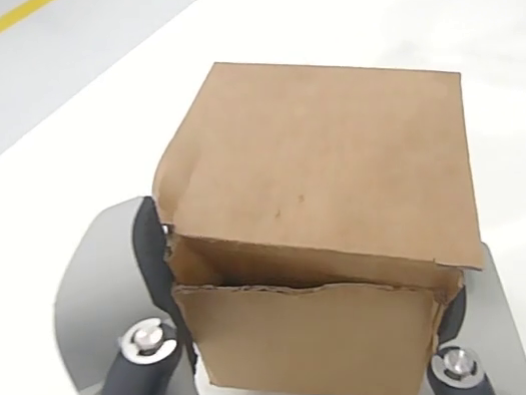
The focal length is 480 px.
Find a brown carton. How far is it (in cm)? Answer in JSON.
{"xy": [318, 207], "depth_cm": 11.4}
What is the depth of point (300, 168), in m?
0.122
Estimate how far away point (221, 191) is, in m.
0.119
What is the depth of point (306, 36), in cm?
34.4
